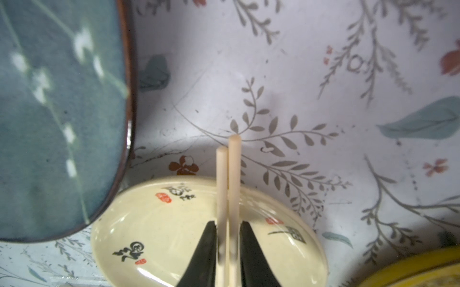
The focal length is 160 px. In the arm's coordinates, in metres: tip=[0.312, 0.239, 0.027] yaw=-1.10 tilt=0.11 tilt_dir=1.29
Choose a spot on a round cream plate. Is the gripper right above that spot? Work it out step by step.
Round cream plate: at (146, 234)
Going straight down, the gripper lands at: (229, 232)
Offset right in the picture ≈ -0.061 m
Offset up in the picture ≈ -0.020 m
Picture right, in the arm's axes = (cos(yaw), sin(yaw)) = (cos(-1.10), sin(-1.10)) = (0.454, -0.891)
Picture up, in the arm's axes = (-sin(yaw), cos(yaw)) = (0.891, 0.454)
Move = offset right · picture right + offset up · picture up = -0.061 · (0.454, -0.891) + (-0.020) · (0.891, 0.454) = (-0.046, 0.045) m
Target = tip + move = (0.312, 0.239) + (-0.046, 0.045) = (0.266, 0.284) m
Distance to move = √((-0.046)² + 0.045²) = 0.064 m
Lined up (within 0.02 m)? 0.064 ≥ 0.02, so no
